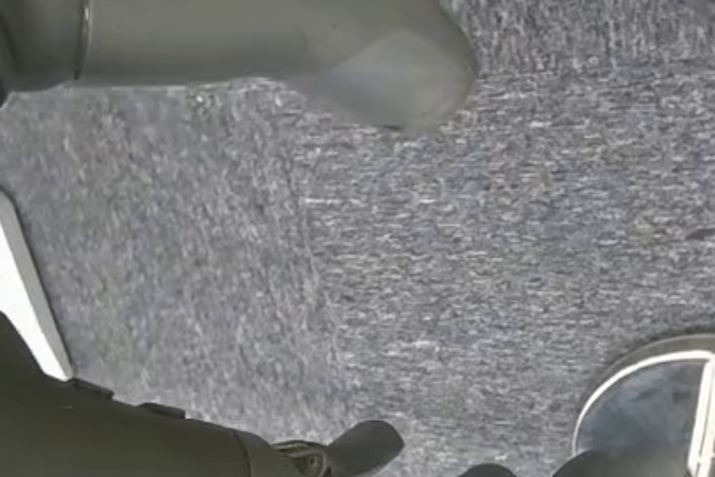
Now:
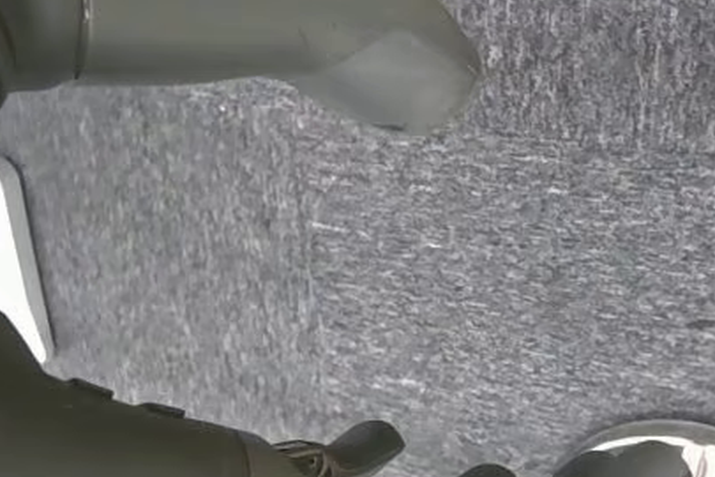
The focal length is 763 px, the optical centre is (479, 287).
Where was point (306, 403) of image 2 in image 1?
[325, 383]
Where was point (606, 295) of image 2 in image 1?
[603, 222]
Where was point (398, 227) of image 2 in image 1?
[389, 188]
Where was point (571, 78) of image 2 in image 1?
[536, 8]
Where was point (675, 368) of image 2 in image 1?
[682, 283]
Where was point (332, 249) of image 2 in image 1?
[328, 223]
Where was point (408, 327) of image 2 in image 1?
[414, 288]
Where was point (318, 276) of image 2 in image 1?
[319, 252]
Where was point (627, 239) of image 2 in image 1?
[615, 161]
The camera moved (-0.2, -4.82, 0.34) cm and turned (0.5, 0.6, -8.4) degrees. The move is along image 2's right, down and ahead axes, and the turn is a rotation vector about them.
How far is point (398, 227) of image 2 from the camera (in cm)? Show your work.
In image 1: (389, 188)
Lens distortion: small
With the camera's turn undone = (389, 188) rotated by (-0.5, -0.6, 8.4) degrees = (396, 182)
Shift in y = 182 - 227 = -45 px
Pixels from centre = 182 - 287 = -105 px
Depth = (focal length * move down - pixels from centre * move ahead) / shift = (763 * (-4.82) - (-105) * 0.34) / (-45) = (-3677.66 - (-35.7)) / (-45) = -3641.96 / (-45) = 80.9 cm
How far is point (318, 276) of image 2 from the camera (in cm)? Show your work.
In image 1: (319, 252)
Lens distortion: small
With the camera's turn undone = (319, 252) rotated by (-0.5, -0.6, 8.4) degrees = (317, 235)
Shift in y = 235 - 276 = -41 px
Pixels from centre = 235 - 287 = -52 px
Depth = (focal length * move down - pixels from centre * move ahead) / shift = (763 * (-4.82) - (-52) * 0.34) / (-41) = (-3677.66 - (-17.68)) / (-41) = -3659.98 / (-41) = 89.3 cm
